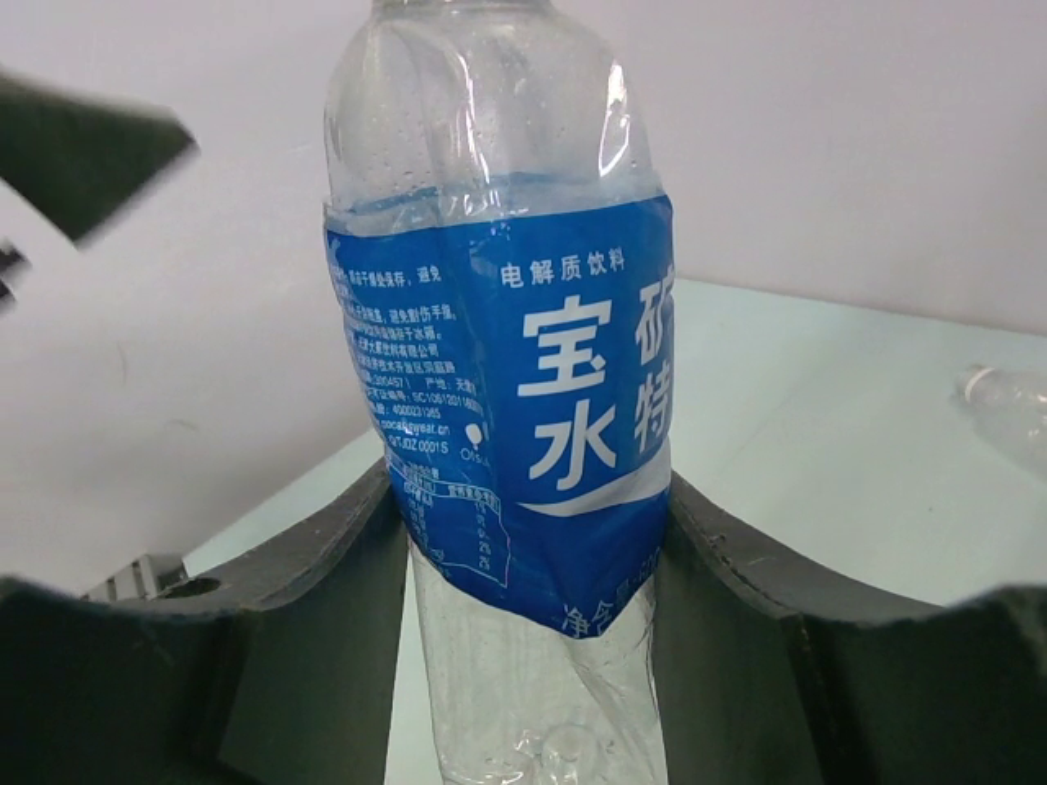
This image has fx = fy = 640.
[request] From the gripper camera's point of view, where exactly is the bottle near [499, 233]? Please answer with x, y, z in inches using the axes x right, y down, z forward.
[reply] (-0.2, -0.8, 3.2)
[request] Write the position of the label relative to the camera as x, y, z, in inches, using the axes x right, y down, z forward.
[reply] (-0.1, -0.3, 3.3)
